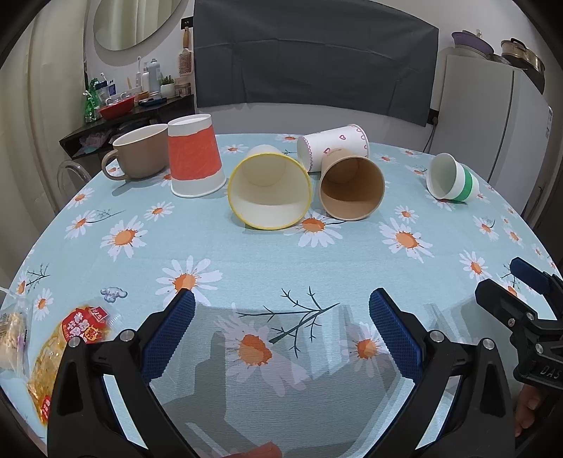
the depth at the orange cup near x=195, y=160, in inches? I'd estimate 8.9 inches.
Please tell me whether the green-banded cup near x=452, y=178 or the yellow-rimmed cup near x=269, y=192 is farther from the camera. The green-banded cup is further.
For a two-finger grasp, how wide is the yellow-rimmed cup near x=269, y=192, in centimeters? 7.9 centimeters, roughly.
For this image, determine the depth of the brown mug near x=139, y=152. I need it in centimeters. 24.8 centimeters, roughly.
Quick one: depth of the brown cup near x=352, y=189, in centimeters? It's 26.2 centimeters away.
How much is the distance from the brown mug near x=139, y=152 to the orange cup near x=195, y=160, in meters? Around 0.111 meters.
